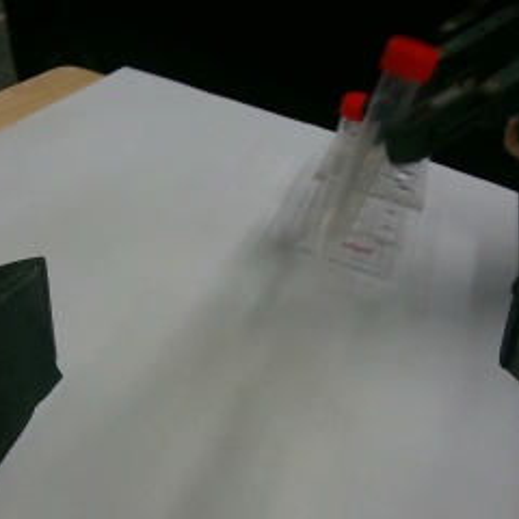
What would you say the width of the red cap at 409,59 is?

2.0 cm.

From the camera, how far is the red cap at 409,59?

19.0 cm.

